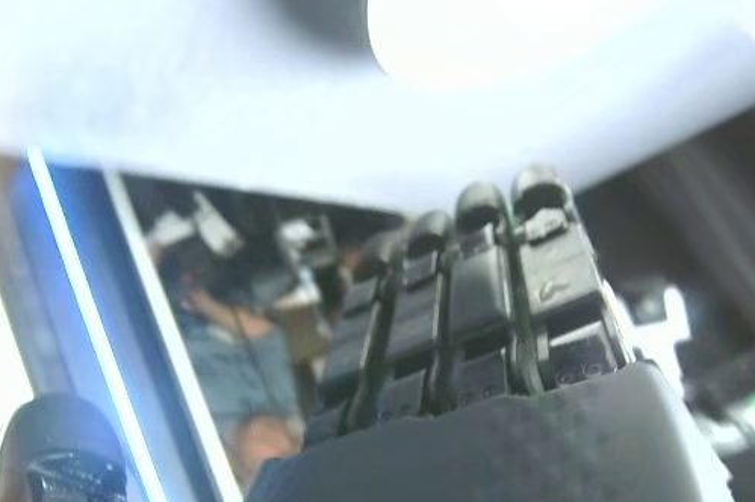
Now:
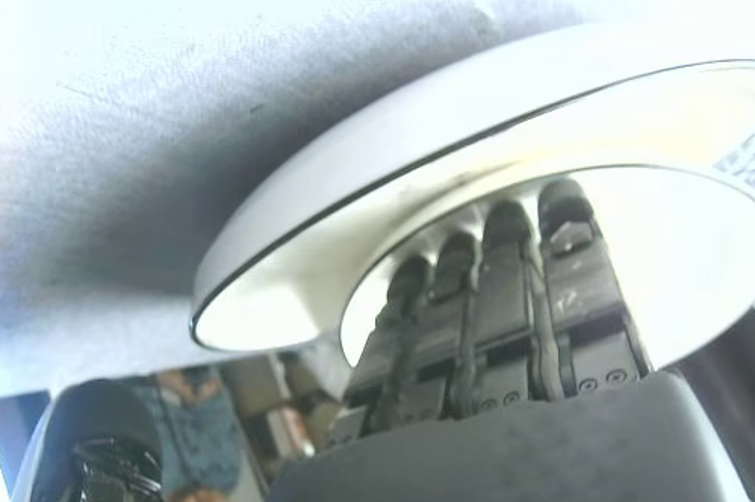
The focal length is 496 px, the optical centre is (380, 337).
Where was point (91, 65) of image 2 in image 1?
out of view
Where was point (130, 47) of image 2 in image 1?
out of view
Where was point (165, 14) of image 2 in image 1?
out of view
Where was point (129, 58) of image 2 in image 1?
out of view
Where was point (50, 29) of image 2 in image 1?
out of view
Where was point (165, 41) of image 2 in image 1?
out of view
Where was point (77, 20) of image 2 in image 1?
out of view
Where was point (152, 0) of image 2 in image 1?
out of view
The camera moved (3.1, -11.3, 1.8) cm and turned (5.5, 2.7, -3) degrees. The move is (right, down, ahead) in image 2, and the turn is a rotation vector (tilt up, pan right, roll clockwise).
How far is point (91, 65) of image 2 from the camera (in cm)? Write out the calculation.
Match in image 1: out of view, so can't triangulate
Estimated depth ≈ 7.5 cm
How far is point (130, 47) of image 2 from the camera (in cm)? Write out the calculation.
Match in image 1: out of view, so can't triangulate
Estimated depth ≈ 7.5 cm
